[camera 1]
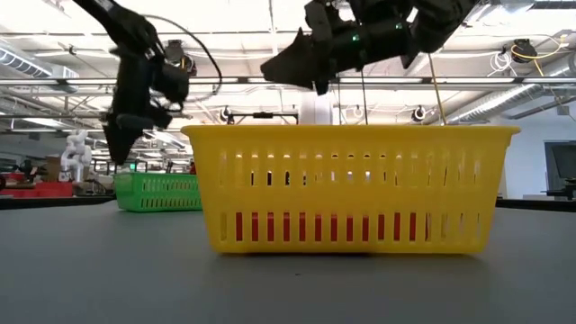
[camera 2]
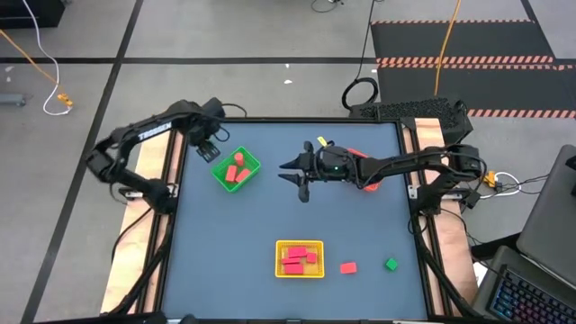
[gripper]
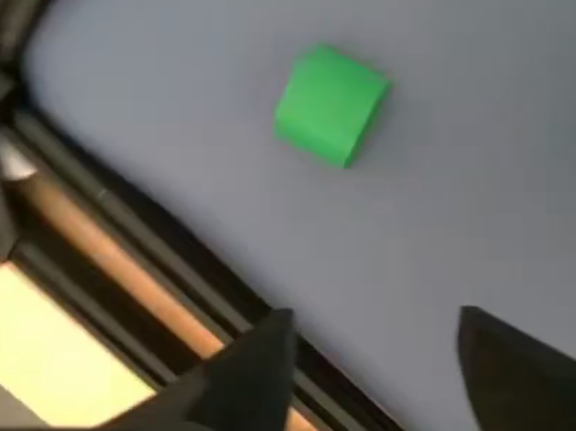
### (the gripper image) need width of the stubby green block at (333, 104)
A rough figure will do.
3 cm

